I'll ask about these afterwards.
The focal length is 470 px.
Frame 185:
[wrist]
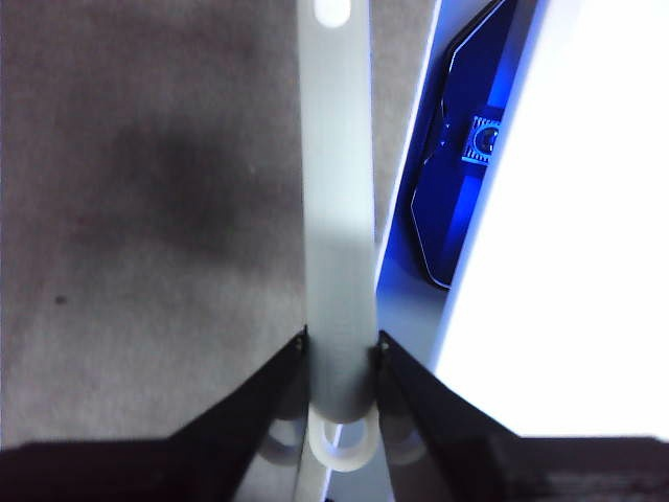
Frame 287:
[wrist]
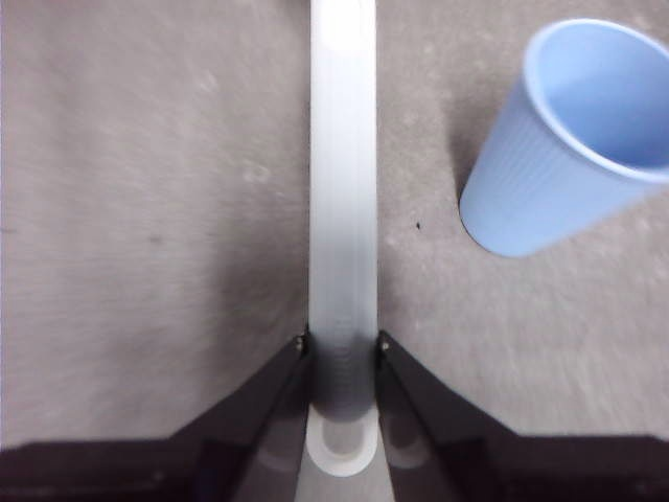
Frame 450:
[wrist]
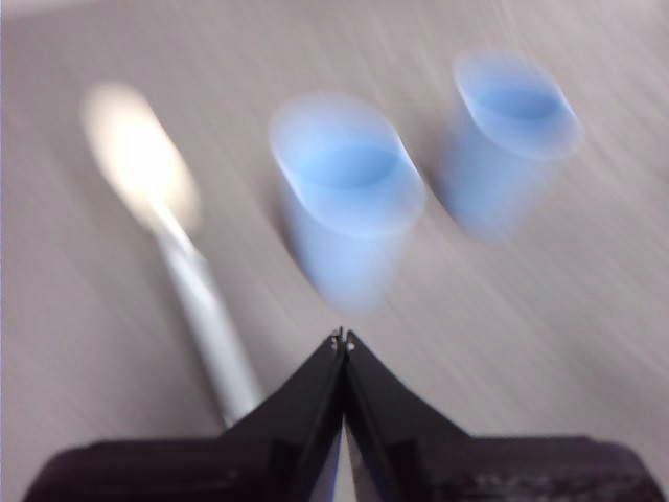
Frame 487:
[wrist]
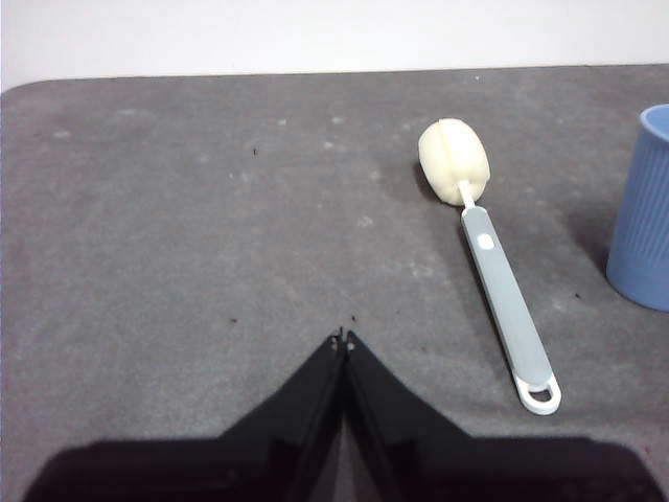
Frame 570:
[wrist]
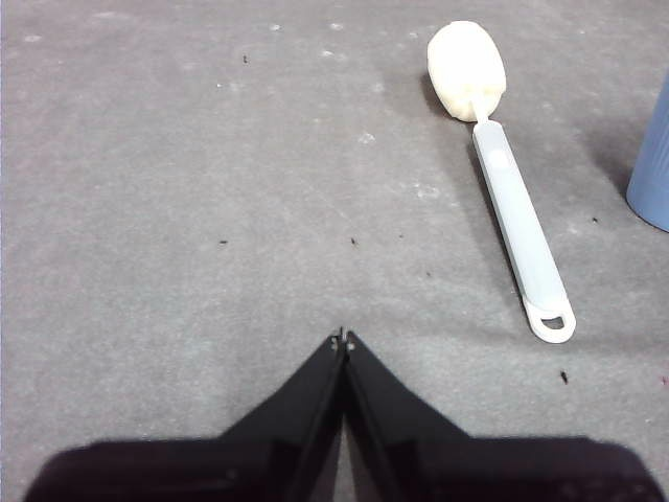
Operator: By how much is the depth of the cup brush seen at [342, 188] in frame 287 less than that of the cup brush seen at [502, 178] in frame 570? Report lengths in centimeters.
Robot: 16.7 cm.
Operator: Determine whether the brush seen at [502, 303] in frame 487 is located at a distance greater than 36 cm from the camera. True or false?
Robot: False.
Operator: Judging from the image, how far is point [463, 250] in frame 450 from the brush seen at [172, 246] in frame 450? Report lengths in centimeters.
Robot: ~25.2 cm.
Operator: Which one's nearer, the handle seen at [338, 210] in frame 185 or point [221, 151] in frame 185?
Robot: The handle seen at [338, 210] in frame 185.
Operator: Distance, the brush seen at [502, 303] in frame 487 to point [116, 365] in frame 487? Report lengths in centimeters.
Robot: ~21.9 cm.
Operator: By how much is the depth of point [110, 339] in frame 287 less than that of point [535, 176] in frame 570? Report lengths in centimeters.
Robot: 8.4 cm.
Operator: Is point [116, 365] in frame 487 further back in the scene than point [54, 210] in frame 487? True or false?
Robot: False.
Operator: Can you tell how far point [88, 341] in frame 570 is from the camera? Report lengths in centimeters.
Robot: ~21.6 cm.
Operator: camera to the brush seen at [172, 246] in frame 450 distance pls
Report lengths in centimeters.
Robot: ~40.3 cm.
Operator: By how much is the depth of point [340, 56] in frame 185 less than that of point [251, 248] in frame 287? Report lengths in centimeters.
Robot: 15.2 cm.
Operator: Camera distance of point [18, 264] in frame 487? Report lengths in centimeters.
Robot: ~32.8 cm.
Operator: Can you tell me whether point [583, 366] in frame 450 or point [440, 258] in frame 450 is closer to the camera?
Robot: Point [583, 366] in frame 450.
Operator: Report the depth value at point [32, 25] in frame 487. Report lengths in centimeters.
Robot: ~62.3 cm.
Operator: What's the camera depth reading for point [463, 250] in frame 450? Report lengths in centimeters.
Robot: ~42.2 cm.
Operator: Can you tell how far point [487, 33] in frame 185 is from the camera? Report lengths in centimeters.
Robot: ~88.1 cm.
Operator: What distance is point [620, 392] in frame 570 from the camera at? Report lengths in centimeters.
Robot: ~20.3 cm.
